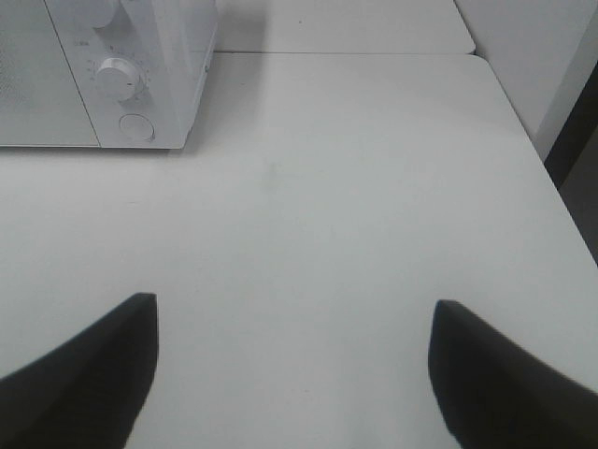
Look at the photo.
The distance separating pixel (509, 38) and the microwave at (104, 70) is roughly 50.8 cm.
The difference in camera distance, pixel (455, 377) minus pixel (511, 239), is -34.8 cm.
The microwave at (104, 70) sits 43.7 cm from the camera.
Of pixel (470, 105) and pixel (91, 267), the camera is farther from pixel (470, 105).
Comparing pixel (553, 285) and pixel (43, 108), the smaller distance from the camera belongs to pixel (553, 285).
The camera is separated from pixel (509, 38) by 62.7 cm.
